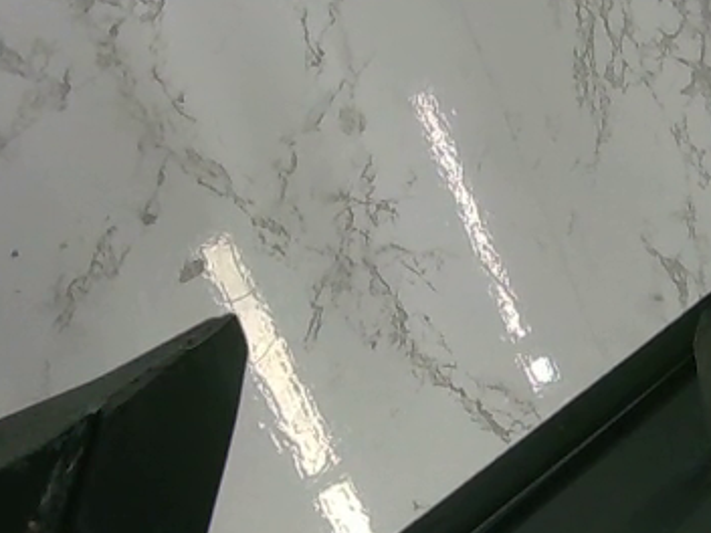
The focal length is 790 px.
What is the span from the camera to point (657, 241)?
42.1 centimetres

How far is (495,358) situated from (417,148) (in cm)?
10.5

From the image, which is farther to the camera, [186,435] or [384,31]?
[384,31]

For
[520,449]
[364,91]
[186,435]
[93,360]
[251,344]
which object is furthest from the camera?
[520,449]

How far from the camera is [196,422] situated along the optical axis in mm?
130

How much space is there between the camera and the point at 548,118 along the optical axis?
1.284 ft

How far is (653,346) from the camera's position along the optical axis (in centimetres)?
41.8

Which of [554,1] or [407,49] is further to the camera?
[554,1]

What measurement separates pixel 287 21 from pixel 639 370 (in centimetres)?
25.4

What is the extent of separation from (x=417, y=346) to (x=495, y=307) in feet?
0.15

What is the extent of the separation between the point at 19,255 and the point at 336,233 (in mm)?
118

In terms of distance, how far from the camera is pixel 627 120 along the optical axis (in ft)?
1.36

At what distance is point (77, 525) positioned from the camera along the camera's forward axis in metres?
0.09

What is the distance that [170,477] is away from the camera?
0.393 feet

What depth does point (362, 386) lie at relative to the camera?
13.39 inches

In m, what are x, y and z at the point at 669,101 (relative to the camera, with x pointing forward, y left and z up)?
(0.431, -0.180, 0.095)

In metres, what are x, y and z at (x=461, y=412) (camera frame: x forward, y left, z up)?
(0.360, -0.049, -0.067)

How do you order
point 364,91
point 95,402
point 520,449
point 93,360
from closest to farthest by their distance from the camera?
point 95,402 → point 93,360 → point 364,91 → point 520,449

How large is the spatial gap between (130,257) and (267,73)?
91 mm

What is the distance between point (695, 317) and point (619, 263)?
0.07m

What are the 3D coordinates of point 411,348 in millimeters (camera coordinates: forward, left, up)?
(351, -25, -36)

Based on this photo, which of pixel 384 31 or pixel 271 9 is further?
pixel 384 31

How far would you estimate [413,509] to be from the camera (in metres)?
0.35
